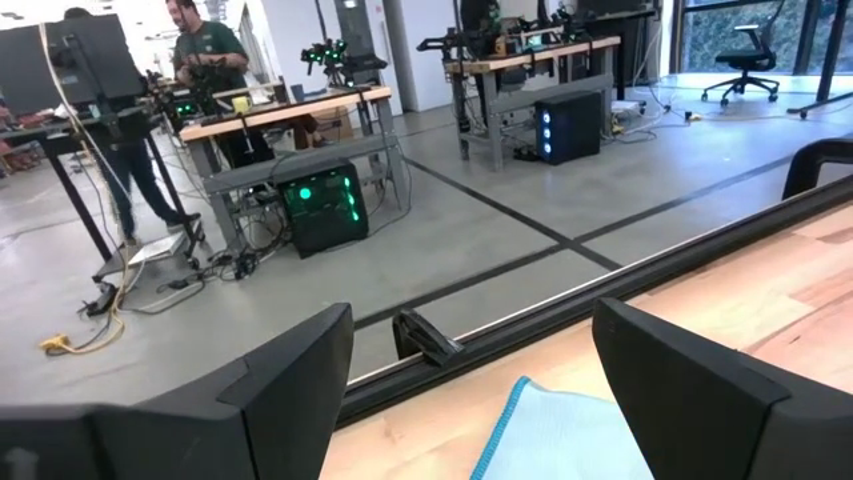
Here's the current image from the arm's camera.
the blue cloth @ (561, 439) vertical misalignment, end effector frame	155 mm down
the blue cloth lateral position vs fingertips	73 mm to the right
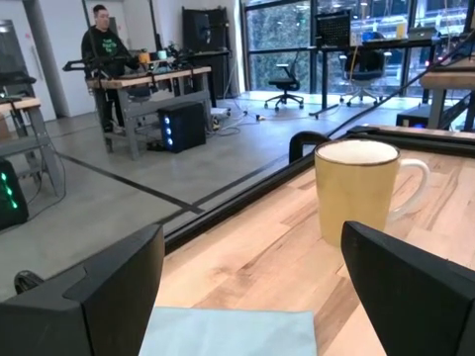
the blue cloth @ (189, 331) vertical misalignment, end effector frame	180 mm down
the blue cloth lateral position vs fingertips	41 mm to the left
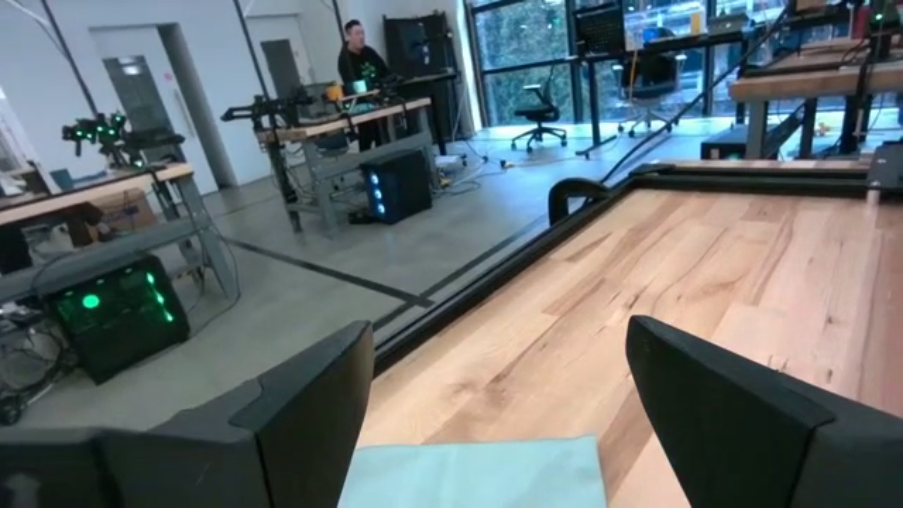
the blue cloth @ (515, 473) vertical misalignment, end effector frame	173 mm down
the blue cloth lateral position vs fingertips	27 mm to the right
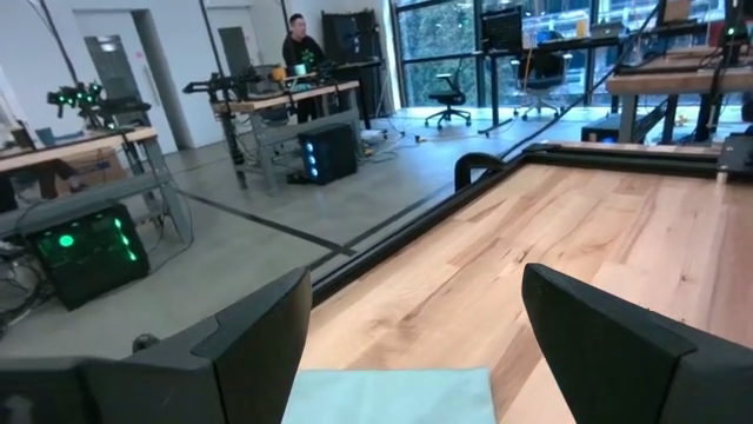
the blue cloth @ (427, 396) vertical misalignment, end effector frame	173 mm down
the blue cloth @ (427, 396) lateral position vs fingertips	25 mm to the right
